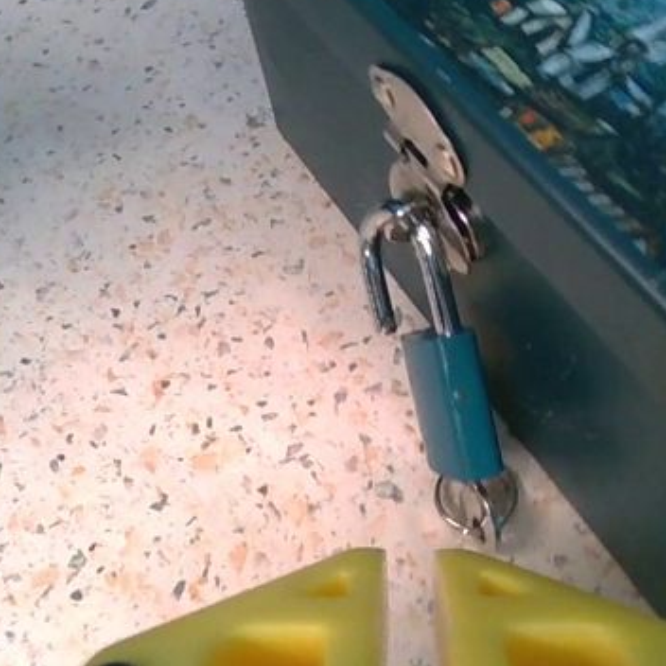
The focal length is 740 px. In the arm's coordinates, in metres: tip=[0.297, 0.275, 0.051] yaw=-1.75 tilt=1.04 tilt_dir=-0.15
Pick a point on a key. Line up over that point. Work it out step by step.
Key: at (473, 508)
Where the gripper would land: (420, 643)
Gap right in the image ≈ 0.010 m
Gap up in the image ≈ 0.021 m
Image right, in the arm's axes = (cos(yaw), sin(yaw)) = (cos(-1.75), sin(-1.75)) = (-0.178, -0.984)
Image up, in the arm's axes = (-sin(yaw), cos(yaw)) = (0.984, -0.178)
Move = gap right × image right + gap up × image up = 0.010 × (-0.178, -0.984) + 0.021 × (0.984, -0.178) = (0.019, -0.014) m
New position = tip + move = (0.297, 0.275) + (0.019, -0.014) = (0.316, 0.261) m
Length of the move = √(0.019² + (-0.014)²) = 0.024 m
Already lined up (within 0.02 m)? 0.024 ≥ 0.02, so no
